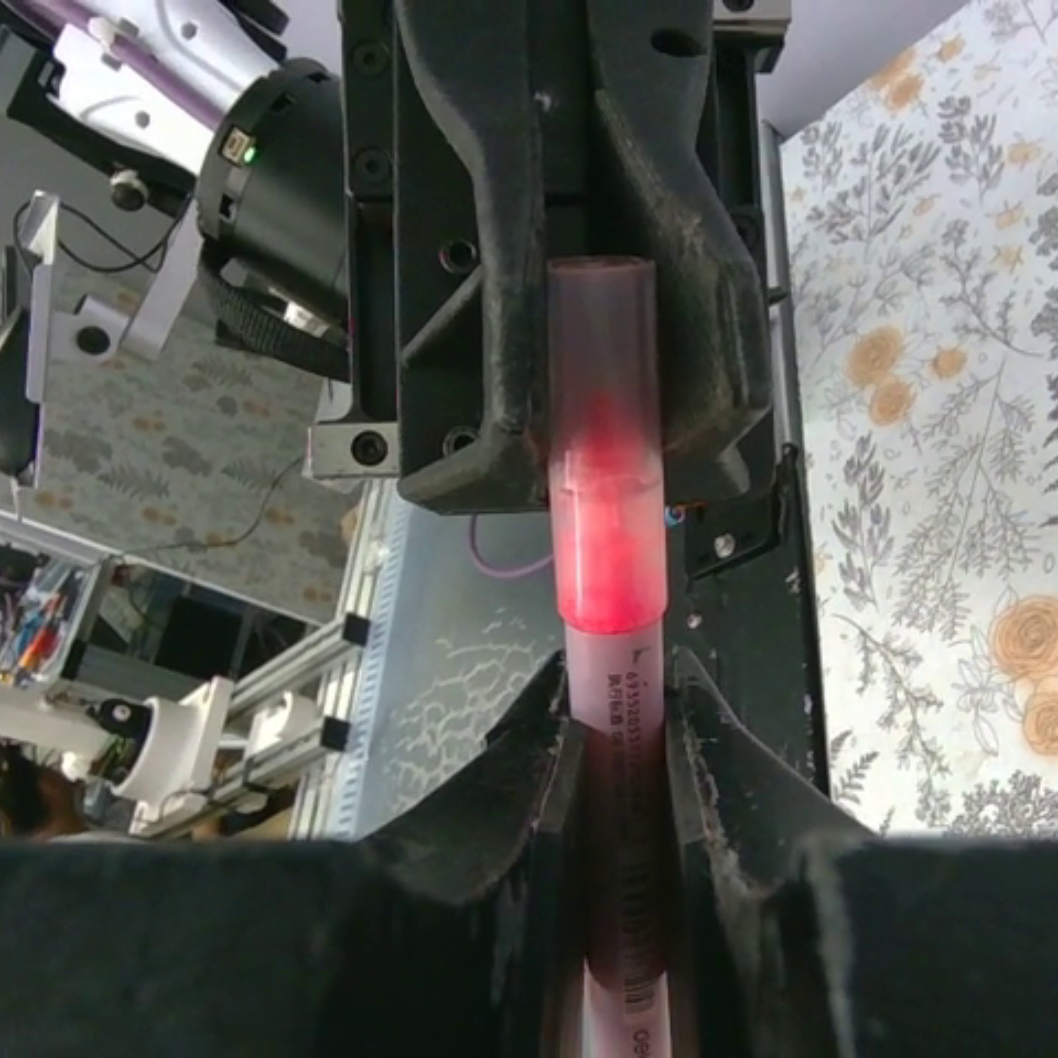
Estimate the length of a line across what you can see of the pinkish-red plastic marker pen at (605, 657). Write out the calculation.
True size ≈ 1.1 cm
Edge pixels: (567, 659), (662, 656)
Apparent size = √((662 - 567)² + (659 - 656)²) = 95 px
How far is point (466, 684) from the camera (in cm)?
75.5
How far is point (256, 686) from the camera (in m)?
1.013
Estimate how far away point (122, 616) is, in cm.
298.1
